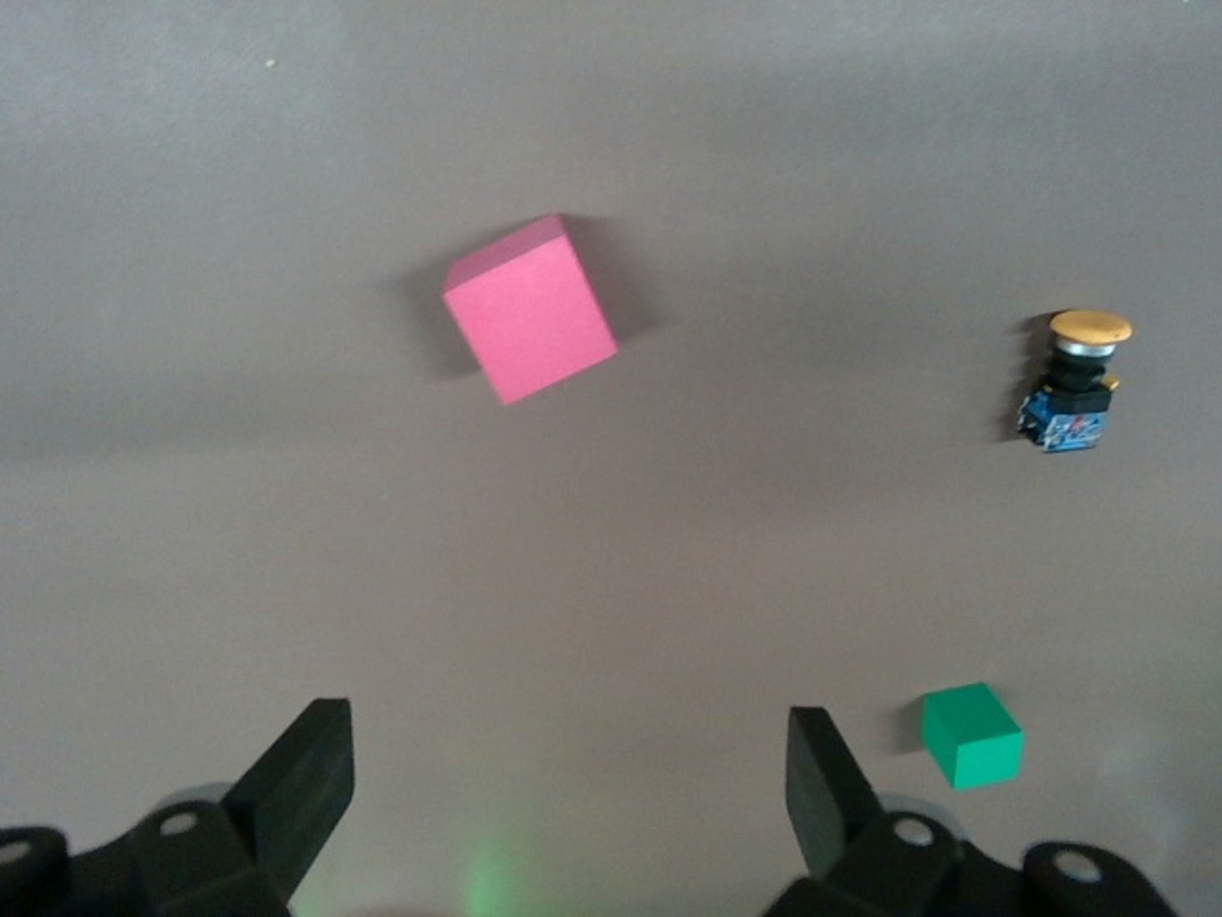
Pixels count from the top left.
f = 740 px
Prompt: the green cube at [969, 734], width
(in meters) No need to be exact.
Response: 0.07 meters or so.

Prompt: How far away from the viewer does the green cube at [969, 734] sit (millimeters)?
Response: Estimated at 524 millimeters.

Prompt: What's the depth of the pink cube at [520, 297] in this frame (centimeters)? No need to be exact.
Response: 33 centimeters or so.

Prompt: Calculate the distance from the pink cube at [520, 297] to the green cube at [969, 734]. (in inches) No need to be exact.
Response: 17 inches

